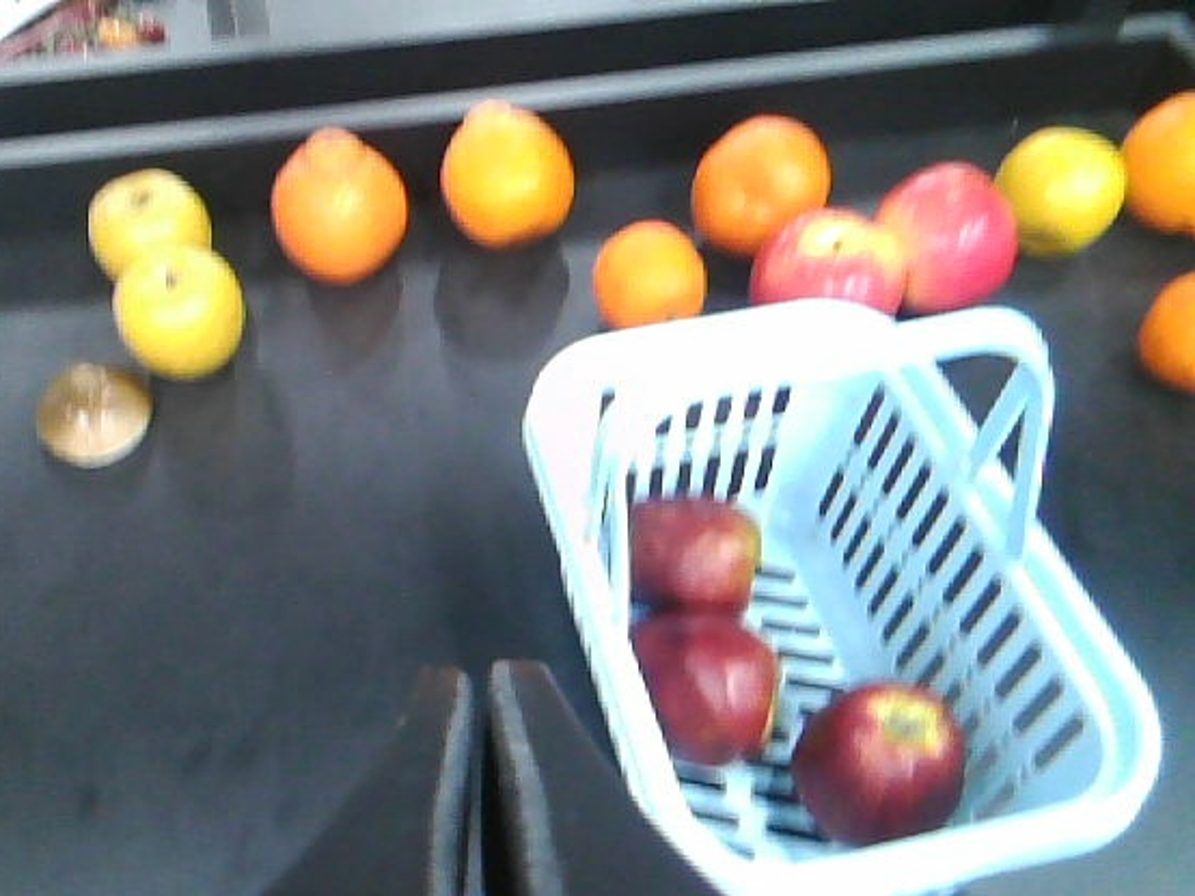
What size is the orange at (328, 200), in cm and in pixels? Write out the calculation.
Actual size ≈ 9.6 cm
Edge pixels: (283, 164), (394, 253)
Size in the image = √((394 − 283)² + (253 − 164)²) = 142 px
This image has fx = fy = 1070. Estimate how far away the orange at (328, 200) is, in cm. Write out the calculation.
Distance = focal length × actual size / size in the image = 1070 × 9.6 / 142 = 72.3 cm
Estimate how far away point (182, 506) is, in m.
0.652
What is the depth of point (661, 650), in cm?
51.4
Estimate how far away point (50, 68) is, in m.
0.822
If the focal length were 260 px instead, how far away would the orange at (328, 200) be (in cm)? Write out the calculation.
Distance = focal length × actual size / size in the image = 260 × 9.6 / 142 = 17.6 cm
